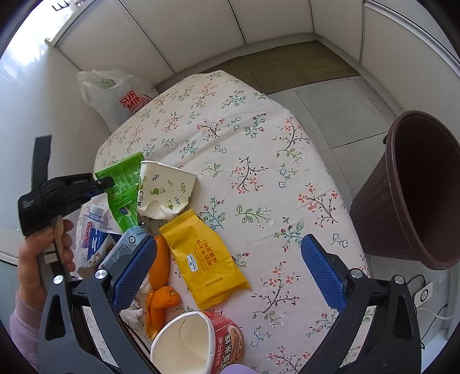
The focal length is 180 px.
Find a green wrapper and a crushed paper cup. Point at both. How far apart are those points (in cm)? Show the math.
Green wrapper: at (123, 175), depth ≈ 25.8 cm
Crushed paper cup: at (167, 190), depth ≈ 24.9 cm
Gap in the image plane ≈ 8.8 cm
Depth gap = 25.8 - 24.9 = 0.9 cm
Straight-line distance = sqrt(gap in the image plane^2 + depth gap^2) = sqrt(8.8^2 + 0.9^2) = 8.8 cm
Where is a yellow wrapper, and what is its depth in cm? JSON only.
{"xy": [207, 258], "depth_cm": 20.6}
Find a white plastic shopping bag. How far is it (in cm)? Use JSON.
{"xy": [121, 94], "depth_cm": 60.7}
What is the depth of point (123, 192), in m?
0.250
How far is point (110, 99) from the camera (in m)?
0.593
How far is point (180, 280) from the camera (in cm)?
22.3
